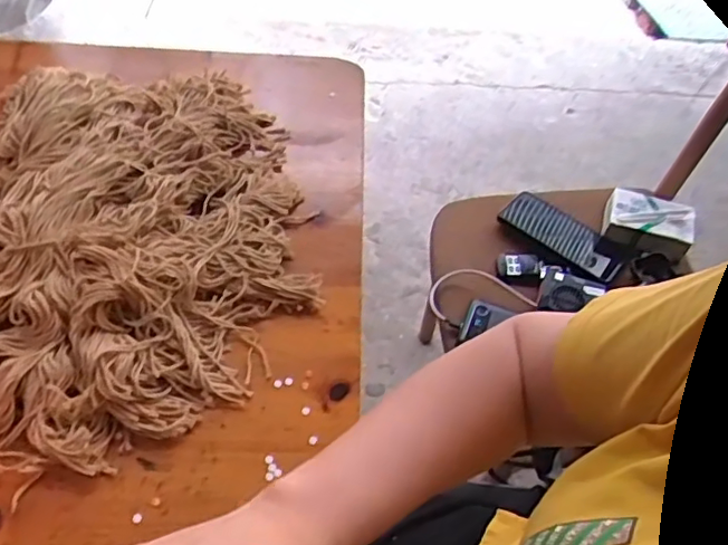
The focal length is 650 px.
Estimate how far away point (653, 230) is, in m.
0.86
